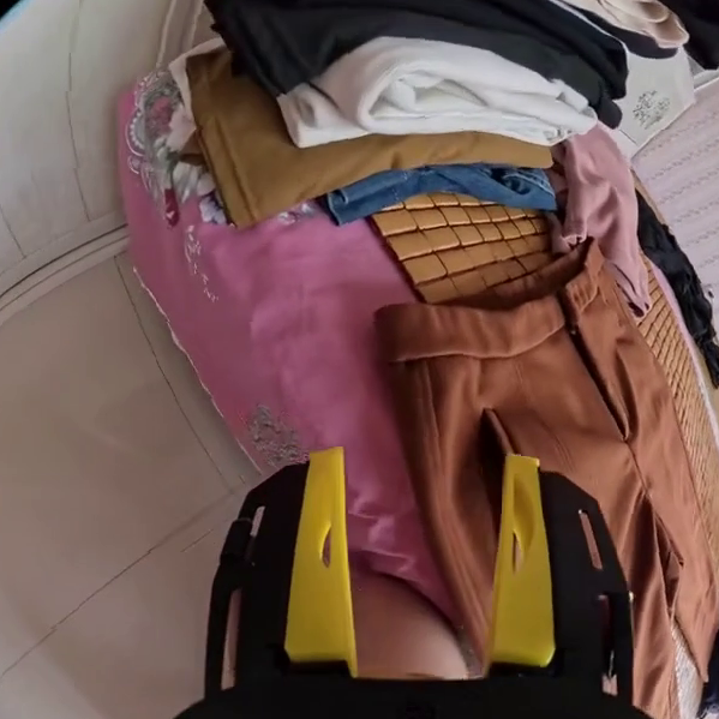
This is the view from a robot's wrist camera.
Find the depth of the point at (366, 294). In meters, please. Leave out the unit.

0.231

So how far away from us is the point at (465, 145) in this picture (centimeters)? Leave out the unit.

22.6

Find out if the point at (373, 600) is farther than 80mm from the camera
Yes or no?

yes

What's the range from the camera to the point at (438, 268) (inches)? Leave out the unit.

10.2

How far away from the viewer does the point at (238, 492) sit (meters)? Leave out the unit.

0.580

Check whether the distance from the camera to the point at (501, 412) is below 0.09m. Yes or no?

no

